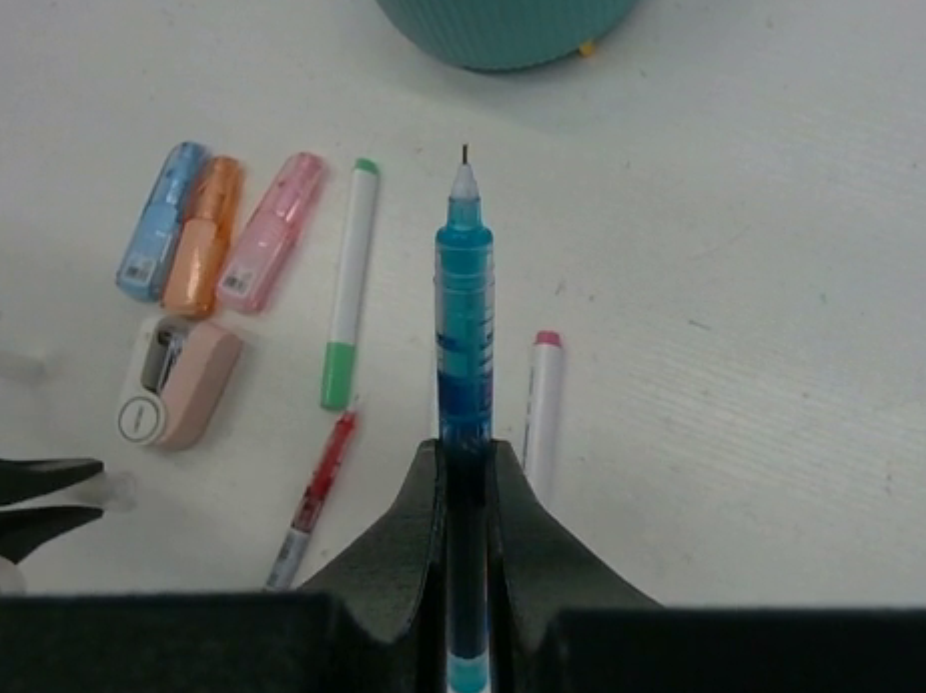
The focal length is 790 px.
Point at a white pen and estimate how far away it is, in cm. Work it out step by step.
Position in the image: (349, 289)
Endpoints: (333, 410), (366, 160)
Span in the image = sqrt((366 - 333)^2 + (410 - 160)^2) = 252 px
Physical span: about 12.3 cm
Depth = focal length * physical span / span in the image = 790 * 12.3 / 252 = 38.6 cm
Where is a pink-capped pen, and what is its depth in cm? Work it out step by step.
Position in the image: (259, 253)
Endpoints: (234, 308), (308, 152)
Span in the image = sqrt((308 - 234)^2 + (308 - 152)^2) = 173 px
Physical span: about 8.5 cm
Depth = focal length * physical span / span in the image = 790 * 8.5 / 173 = 38.8 cm
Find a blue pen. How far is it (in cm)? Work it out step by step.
Position in the image: (149, 255)
Endpoints: (133, 298), (192, 142)
Span in the image = sqrt((192 - 133)^2 + (298 - 142)^2) = 167 px
Physical span: about 8.6 cm
Depth = focal length * physical span / span in the image = 790 * 8.6 / 167 = 40.7 cm
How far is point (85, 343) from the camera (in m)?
0.408
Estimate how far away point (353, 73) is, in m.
0.407
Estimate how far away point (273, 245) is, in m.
0.382
